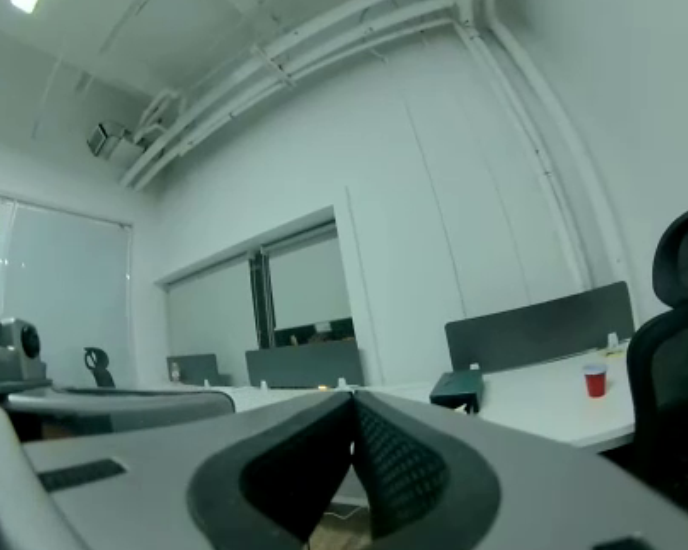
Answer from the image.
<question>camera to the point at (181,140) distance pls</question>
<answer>About 190.3 cm</answer>
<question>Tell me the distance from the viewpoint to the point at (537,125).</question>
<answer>About 100.0 cm</answer>
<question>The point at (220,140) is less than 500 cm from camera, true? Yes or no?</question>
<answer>Yes</answer>
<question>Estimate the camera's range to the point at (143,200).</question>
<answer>About 240.5 cm</answer>
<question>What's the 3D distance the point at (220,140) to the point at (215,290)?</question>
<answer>About 137.4 cm</answer>
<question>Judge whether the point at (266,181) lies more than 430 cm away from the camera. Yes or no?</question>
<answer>No</answer>
